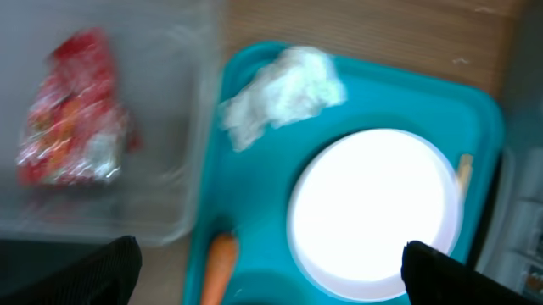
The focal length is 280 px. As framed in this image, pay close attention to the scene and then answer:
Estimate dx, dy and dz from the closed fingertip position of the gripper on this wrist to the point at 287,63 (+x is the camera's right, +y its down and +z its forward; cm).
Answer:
(1.3, -10.8, 13.5)

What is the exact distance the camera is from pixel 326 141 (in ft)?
0.95

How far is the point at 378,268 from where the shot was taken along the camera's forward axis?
0.31 m

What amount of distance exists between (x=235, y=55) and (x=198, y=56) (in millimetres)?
36

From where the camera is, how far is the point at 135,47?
259 millimetres

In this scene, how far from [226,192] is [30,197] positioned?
189 mm

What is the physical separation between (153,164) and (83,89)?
8.8 cm

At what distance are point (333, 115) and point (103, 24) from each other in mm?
236

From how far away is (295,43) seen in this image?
276mm

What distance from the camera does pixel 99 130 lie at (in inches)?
9.54

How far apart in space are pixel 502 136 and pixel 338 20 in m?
0.21

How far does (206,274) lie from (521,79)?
0.38 metres

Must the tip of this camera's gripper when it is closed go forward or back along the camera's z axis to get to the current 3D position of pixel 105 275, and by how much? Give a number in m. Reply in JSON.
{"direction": "back", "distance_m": 0.020}

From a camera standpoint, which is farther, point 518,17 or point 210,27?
point 518,17

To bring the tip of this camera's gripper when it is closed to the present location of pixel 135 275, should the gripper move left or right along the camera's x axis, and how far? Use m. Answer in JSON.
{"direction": "left", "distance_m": 0.045}

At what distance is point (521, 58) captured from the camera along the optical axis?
0.930ft

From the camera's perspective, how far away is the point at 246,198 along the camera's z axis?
0.29m

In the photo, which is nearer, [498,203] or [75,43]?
[75,43]

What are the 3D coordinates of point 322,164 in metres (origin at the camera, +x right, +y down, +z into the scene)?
(0.052, 0.012, 0.284)

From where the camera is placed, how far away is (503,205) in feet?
0.92

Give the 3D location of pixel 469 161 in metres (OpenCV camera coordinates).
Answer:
(0.222, 0.009, 0.307)

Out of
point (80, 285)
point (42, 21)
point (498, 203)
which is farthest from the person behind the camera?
point (498, 203)

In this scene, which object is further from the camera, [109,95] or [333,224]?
[333,224]

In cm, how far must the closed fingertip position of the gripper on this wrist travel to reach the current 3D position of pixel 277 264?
22.6

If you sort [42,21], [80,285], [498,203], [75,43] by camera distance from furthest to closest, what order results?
[498,203]
[42,21]
[75,43]
[80,285]

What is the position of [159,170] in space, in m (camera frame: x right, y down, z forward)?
(-0.112, 0.018, 0.273)

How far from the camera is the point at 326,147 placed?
29.0 cm
